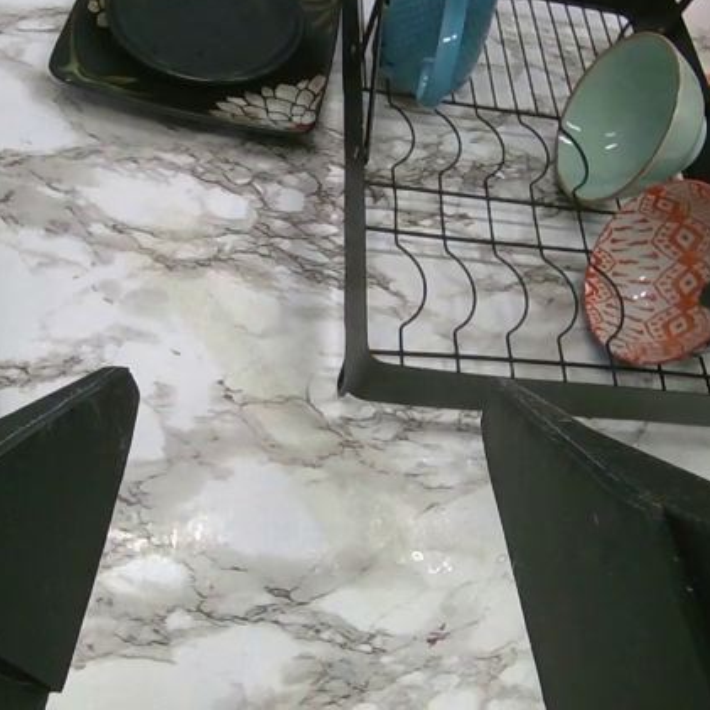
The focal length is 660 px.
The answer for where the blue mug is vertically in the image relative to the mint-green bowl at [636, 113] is up.
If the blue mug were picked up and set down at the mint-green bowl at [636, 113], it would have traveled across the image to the right.
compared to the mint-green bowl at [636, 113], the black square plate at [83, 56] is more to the left in this shot.
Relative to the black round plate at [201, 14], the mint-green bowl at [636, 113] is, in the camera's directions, 0.321 metres right, 0.087 metres down and 0.034 metres back.
